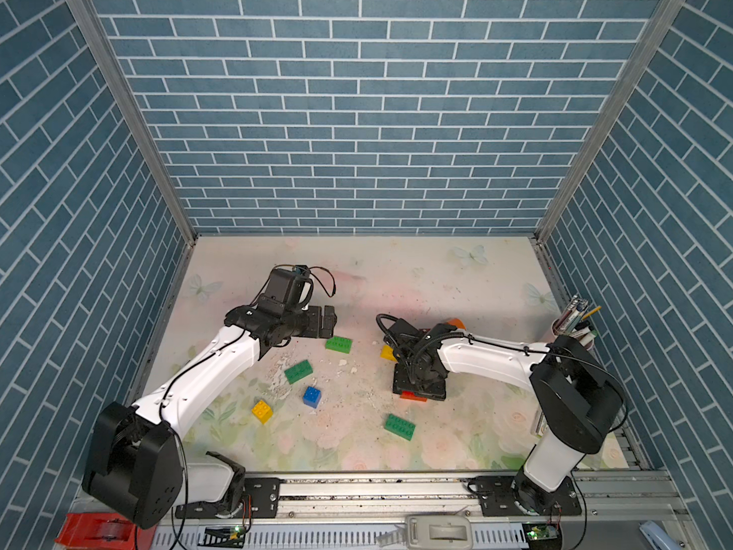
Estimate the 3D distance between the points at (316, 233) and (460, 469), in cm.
81.5
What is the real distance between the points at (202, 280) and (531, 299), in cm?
98.2
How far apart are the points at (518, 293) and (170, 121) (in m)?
1.074
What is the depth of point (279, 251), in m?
1.210
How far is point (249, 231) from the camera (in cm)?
126.9
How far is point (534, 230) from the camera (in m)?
1.277
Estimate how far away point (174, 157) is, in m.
1.041
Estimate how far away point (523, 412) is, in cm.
87.5
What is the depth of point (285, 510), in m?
0.742
